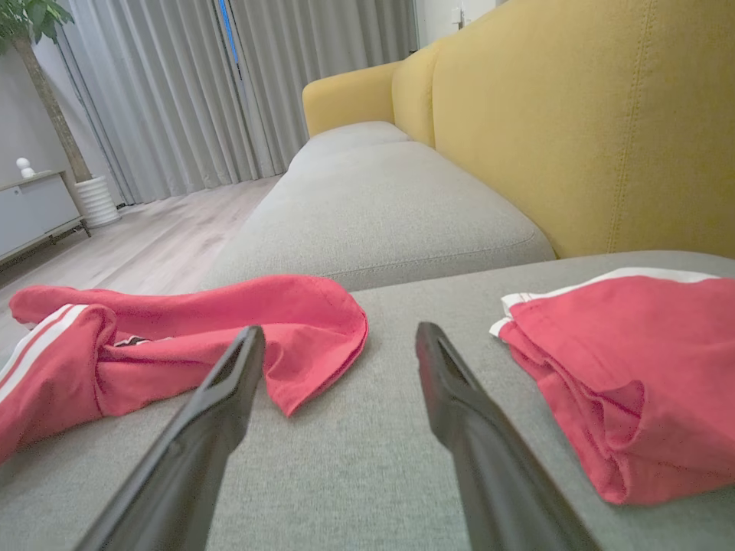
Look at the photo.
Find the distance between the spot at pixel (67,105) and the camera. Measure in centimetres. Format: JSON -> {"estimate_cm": 302}
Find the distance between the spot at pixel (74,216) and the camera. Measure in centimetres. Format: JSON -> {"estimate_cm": 244}
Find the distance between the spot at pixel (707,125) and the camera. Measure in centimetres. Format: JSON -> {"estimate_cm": 43}
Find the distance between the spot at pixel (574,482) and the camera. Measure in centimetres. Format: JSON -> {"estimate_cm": 18}
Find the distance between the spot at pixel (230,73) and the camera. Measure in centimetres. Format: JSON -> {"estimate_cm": 316}
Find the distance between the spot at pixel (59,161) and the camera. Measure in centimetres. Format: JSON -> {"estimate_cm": 276}
